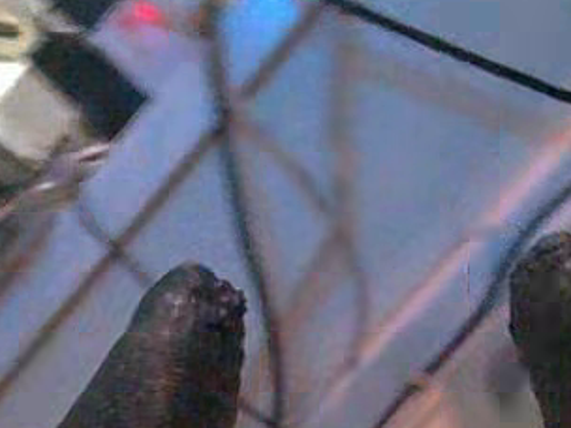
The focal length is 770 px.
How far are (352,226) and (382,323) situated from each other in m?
0.070

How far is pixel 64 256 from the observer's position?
45.0 centimetres

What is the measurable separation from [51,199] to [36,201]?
0.038ft

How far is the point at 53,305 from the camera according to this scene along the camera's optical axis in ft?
1.502

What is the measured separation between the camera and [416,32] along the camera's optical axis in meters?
0.352

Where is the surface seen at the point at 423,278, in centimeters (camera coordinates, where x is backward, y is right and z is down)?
(-46.3, 8.5, 4.1)

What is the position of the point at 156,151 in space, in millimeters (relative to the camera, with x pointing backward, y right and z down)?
(-433, -71, -34)

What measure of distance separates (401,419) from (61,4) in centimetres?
33.3

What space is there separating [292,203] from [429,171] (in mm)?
82

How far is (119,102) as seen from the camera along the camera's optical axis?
0.499 meters

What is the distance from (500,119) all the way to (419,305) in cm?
12.1

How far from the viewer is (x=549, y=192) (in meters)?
0.440

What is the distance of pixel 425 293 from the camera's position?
0.463 meters

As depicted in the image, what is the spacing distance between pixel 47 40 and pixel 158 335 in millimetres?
454

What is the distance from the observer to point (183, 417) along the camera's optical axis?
0.077 meters

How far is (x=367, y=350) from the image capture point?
0.475 meters

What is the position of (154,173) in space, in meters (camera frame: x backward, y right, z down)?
(-0.436, -0.073, -0.022)

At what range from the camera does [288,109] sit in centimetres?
42.7
